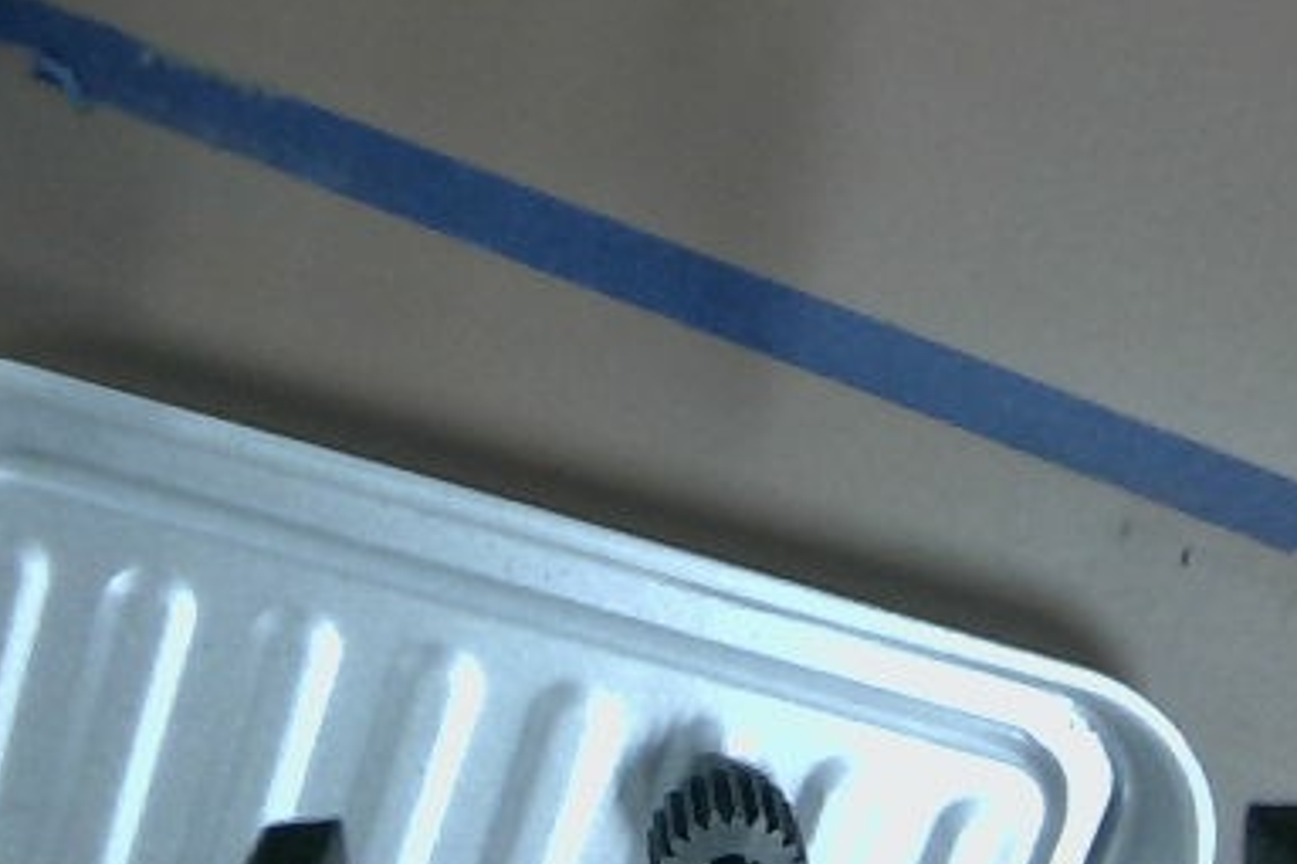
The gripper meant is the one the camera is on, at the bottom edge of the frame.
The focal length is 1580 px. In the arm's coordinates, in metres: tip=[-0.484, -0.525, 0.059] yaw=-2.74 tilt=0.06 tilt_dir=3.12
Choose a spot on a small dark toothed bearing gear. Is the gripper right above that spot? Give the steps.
Small dark toothed bearing gear: pixel (726, 858)
Where the gripper would land: (733, 645)
Offset right in the image: about -0.002 m
Offset up in the image: about -0.028 m
Image right, in the arm's axes = (cos(yaw), sin(yaw)) = (cos(-2.74), sin(-2.74)) = (-0.920, -0.391)
Image up, in the arm's axes = (-sin(yaw), cos(yaw)) = (0.391, -0.920)
Move = offset right * image right + offset up * image up = -0.002 * (-0.920, -0.391) + (-0.028) * (0.391, -0.920) = (-0.009, 0.027) m
Target = tip + move = (-0.484, -0.525) + (-0.009, 0.027) = (-0.493, -0.498) m
Distance to move = sqrt((-0.009)^2 + 0.027^2) = 0.028 m
Lined up (within 0.02 m)? 0.028 >= 0.02, so no
